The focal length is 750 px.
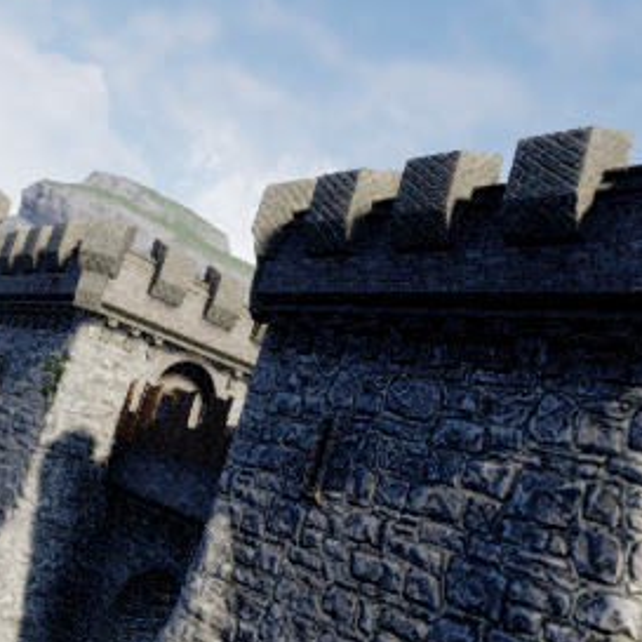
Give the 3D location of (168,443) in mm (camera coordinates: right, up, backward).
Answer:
(-5058, -4033, -24017)

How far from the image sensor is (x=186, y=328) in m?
28.1

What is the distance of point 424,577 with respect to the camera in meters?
12.9

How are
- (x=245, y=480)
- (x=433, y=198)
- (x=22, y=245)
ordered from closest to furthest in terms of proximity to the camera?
(x=433, y=198)
(x=245, y=480)
(x=22, y=245)

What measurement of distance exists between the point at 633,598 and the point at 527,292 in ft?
16.0

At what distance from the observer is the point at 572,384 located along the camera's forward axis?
487 inches

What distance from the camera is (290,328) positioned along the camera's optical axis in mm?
17689

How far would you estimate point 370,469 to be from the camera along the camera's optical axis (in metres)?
14.5

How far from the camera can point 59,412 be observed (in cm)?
2520

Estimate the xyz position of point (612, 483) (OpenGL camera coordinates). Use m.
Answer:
(4.17, -2.39, -11.36)

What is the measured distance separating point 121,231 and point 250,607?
48.3 ft

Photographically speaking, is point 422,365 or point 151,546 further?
point 151,546

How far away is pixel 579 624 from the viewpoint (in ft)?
35.8

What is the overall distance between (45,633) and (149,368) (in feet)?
32.7

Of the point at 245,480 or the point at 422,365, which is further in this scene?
the point at 245,480

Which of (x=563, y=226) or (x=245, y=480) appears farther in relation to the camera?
(x=245, y=480)

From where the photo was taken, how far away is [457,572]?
1249 cm

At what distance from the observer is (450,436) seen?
534 inches

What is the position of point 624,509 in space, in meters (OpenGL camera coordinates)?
(4.24, -2.70, -11.11)

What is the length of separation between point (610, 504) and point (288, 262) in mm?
9145

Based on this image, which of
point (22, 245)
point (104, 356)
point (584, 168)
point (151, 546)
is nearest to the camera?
point (584, 168)

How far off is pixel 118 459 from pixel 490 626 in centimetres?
1751

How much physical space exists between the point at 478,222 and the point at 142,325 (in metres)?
15.9
